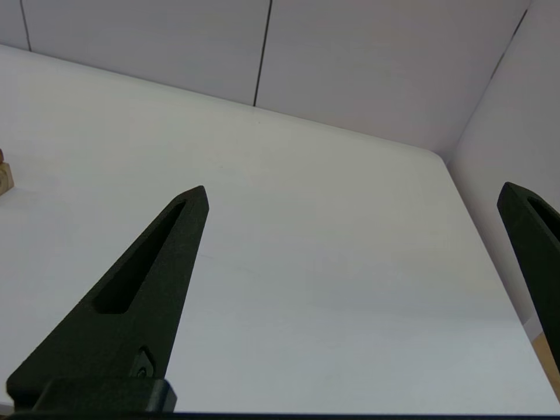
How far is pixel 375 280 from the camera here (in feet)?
1.23

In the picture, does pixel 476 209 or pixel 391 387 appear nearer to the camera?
pixel 391 387

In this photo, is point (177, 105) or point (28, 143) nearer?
point (28, 143)

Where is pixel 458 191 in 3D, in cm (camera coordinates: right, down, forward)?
(31.0, -3.2, 62.4)

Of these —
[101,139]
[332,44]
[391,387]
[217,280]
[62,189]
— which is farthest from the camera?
[332,44]

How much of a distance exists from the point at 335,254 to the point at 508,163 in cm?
30.2

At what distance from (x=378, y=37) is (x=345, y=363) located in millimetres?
482

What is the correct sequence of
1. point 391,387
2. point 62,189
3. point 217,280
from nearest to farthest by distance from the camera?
1. point 391,387
2. point 217,280
3. point 62,189

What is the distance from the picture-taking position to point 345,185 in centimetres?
51.6

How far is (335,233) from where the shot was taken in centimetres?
42.6

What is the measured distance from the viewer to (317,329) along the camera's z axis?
0.31 m

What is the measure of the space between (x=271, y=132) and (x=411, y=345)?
397mm

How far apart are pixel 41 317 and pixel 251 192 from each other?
0.793 ft

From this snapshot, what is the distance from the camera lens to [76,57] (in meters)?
0.65

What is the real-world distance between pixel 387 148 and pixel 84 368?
2.115 ft

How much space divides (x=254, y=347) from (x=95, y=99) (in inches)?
18.15

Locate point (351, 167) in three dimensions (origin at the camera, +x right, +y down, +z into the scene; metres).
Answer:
(0.110, -0.064, 0.567)

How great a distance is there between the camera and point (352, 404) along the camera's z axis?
26.6 centimetres

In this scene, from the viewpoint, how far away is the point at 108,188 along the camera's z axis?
1.363 ft

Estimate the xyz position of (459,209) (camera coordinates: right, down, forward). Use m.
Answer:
(0.263, -0.001, 0.527)

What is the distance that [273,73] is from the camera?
0.62 metres

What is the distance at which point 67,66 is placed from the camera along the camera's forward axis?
650 mm

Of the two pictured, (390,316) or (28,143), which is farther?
(28,143)
